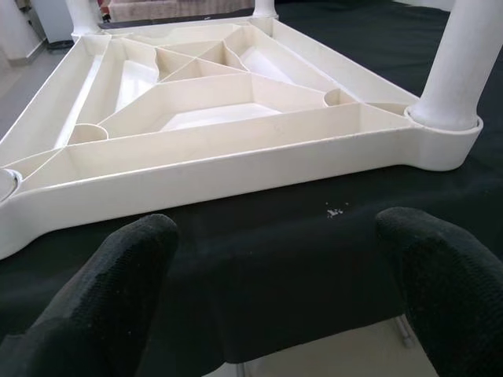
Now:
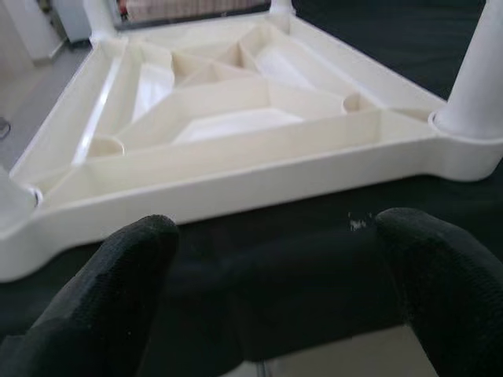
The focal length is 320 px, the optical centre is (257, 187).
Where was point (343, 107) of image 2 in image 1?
[324, 102]
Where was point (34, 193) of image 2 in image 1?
[14, 175]
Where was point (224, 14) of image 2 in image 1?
[207, 17]
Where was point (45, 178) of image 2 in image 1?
[25, 162]
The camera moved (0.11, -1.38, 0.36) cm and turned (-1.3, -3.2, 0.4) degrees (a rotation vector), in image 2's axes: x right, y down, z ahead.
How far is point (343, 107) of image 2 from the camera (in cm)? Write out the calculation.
Match in image 1: (324, 102)
Lens distortion: small
Corrected for the turn = (324, 102) rotated by (1.3, 3.2, -0.4) degrees = (343, 92)
Shift in y = 92 - 107 = -15 px
Pixels from centre = 92 - 187 = -95 px
Depth = (focal length × move down - pixels from centre × move ahead) / shift = (320 × (-1.38) - (-95) × 0.36) / (-15) = (-441.6 - (-34.2)) / (-15) = -407.4 / (-15) = 27.2 cm
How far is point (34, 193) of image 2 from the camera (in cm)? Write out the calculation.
Match in image 1: (14, 175)
Lens distortion: small
Corrected for the turn = (14, 175) rotated by (1.3, 3.2, -0.4) degrees = (41, 170)
Shift in y = 170 - 193 = -23 px
Pixels from centre = 170 - 187 = -17 px
Depth = (focal length × move down - pixels from centre × move ahead) / shift = (320 × (-1.38) - (-17) × 0.36) / (-23) = (-441.6 - (-6.12)) / (-23) = -435.48 / (-23) = 18.9 cm
